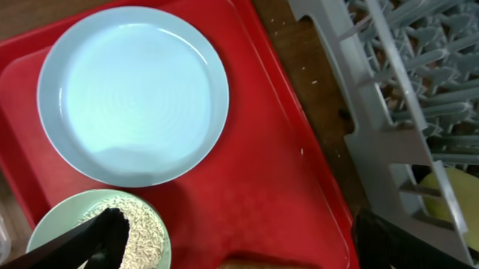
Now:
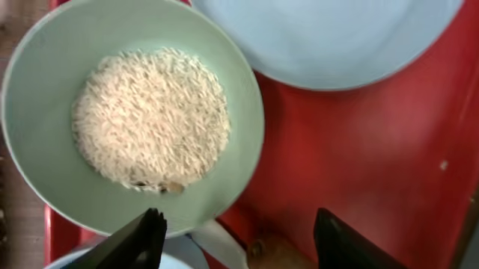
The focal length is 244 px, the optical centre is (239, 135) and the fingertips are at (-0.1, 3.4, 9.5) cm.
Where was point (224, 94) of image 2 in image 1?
[144, 204]
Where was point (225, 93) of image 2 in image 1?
[144, 204]
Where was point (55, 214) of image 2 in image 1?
out of view
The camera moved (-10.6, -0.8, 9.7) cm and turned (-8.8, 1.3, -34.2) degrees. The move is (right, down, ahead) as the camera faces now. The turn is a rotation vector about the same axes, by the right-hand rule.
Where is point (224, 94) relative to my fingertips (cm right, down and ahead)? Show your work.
Same point in image 1: (144, 204)
Lens distortion: small
Without the rotation = (144, 204) rotated by (8.8, -1.3, 34.2) degrees = (128, 102)
Parallax in x = 128 - 224 = -96 px
Pixels from centre = 128 - 239 = -111 px
Depth = (focal length × move right - pixels from centre × move ahead) / parallax = (244 × (-10.6) - (-111) × 9.7) / (-96) = (-2586.4 - (-1076.7)) / (-96) = -1509.7 / (-96) = 15.7 cm
Right of the camera = (x - centre x) × depth / focal length = (224 - 239) × 15.7 / 244 = -1.0 cm
Down from the camera = (y - centre y) × depth / focal length = (94 - 135) × 15.7 / 244 = -2.6 cm
From the fingertips = (right, down, depth) - fingertips = (-1.0, -2.6, 15.7) - (-0.1, 3.4, 9.5) = (-0.9, -6.0, 6.2) cm
Would the fingertips close on that exact spot? no
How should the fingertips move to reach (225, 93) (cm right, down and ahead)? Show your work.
Same point in image 1: (144, 204)
Lens distortion: small
Without the rotation = (144, 204) rotated by (8.8, -1.3, 34.2) degrees = (128, 102)
Parallax in x = 128 - 225 = -97 px
Pixels from centre = 128 - 239 = -111 px
Depth = (focal length × move right - pixels from centre × move ahead) / parallax = (244 × (-10.6) - (-111) × 9.7) / (-97) = (-2586.4 - (-1076.7)) / (-97) = -1509.7 / (-97) = 15.6 cm
Right of the camera = (x - centre x) × depth / focal length = (225 - 239) × 15.6 / 244 = -0.9 cm
Down from the camera = (y - centre y) × depth / focal length = (93 - 135) × 15.6 / 244 = -2.7 cm
From the fingertips = (right, down, depth) - fingertips = (-0.9, -2.7, 15.6) - (-0.1, 3.4, 9.5) = (-0.8, -6.1, 6.1) cm
Would the fingertips close on that exact spot? no
